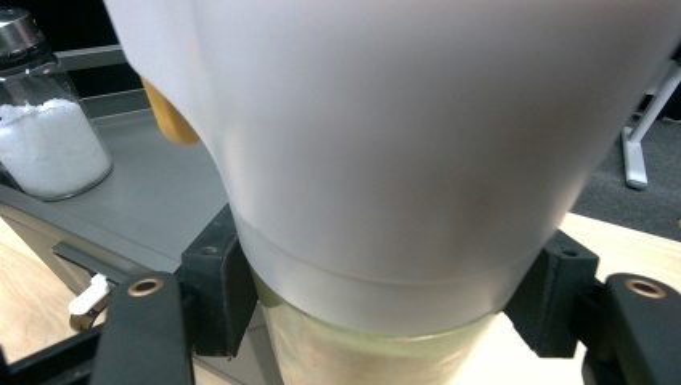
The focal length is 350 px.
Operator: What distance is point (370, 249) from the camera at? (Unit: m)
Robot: 0.053
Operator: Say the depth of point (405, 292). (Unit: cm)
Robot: 5.9
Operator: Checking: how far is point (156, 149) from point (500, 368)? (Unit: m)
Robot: 0.327
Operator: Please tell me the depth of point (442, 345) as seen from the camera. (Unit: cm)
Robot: 7.3
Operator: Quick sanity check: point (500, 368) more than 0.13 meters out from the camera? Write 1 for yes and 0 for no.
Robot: 1
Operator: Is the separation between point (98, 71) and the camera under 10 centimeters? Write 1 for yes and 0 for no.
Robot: 0
